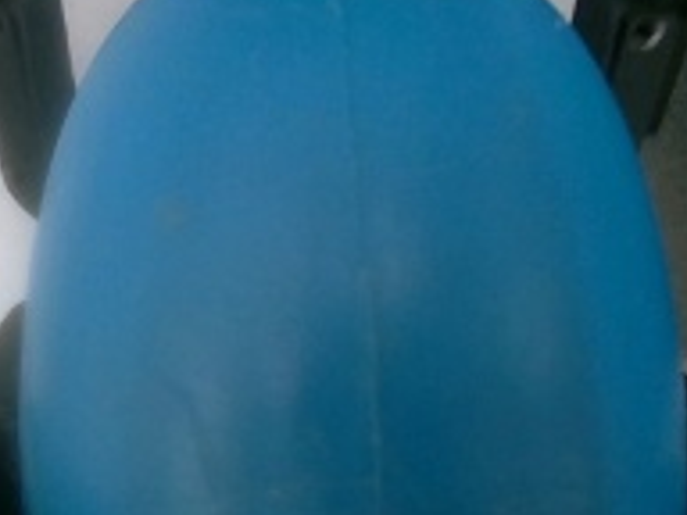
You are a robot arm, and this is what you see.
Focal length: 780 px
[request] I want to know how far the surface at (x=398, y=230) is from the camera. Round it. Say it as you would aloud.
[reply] three inches
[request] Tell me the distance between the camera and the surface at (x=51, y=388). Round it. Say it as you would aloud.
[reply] three inches
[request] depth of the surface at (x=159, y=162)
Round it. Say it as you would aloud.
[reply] three inches
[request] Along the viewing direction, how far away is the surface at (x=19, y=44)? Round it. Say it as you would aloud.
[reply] four inches
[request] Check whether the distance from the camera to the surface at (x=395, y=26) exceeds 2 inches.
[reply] yes
